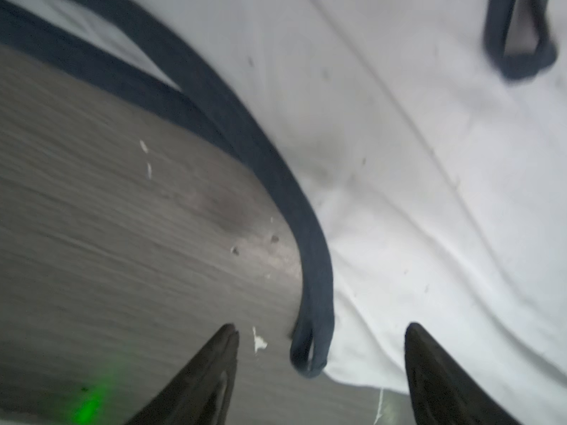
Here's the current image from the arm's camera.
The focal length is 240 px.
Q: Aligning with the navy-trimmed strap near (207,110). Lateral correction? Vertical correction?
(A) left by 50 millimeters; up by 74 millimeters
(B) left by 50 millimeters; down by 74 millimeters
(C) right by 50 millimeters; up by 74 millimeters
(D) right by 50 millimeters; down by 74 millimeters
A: (A) left by 50 millimeters; up by 74 millimeters
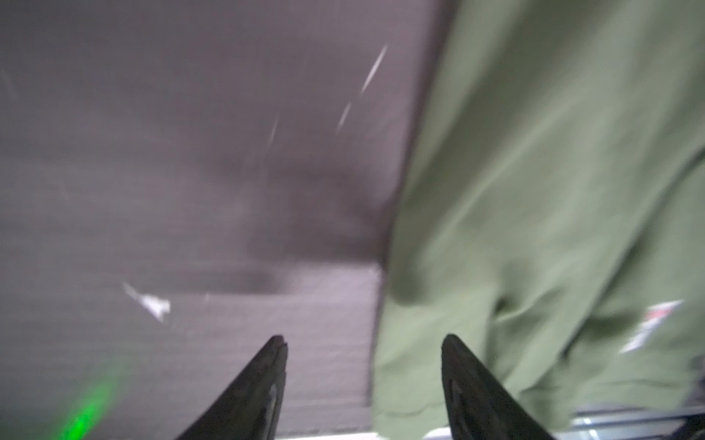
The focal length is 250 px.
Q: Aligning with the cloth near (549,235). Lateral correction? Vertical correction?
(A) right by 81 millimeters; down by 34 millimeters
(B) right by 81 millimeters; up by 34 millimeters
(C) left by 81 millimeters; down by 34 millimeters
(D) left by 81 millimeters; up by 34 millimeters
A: (B) right by 81 millimeters; up by 34 millimeters
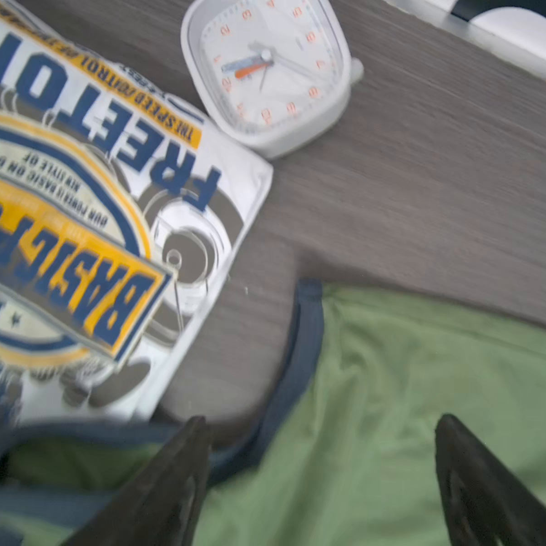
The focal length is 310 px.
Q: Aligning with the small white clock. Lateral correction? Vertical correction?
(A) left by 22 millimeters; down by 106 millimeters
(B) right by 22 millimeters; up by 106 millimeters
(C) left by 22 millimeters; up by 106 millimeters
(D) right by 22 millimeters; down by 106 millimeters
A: (C) left by 22 millimeters; up by 106 millimeters
